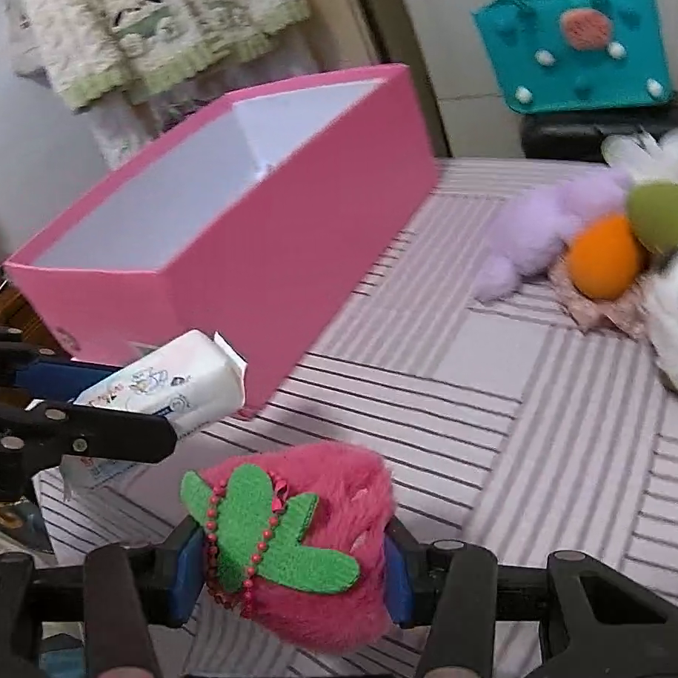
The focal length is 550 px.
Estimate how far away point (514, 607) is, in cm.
8.4
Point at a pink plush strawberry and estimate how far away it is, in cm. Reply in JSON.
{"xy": [318, 553], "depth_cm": 12.0}
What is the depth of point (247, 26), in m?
0.978
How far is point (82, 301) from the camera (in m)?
0.320
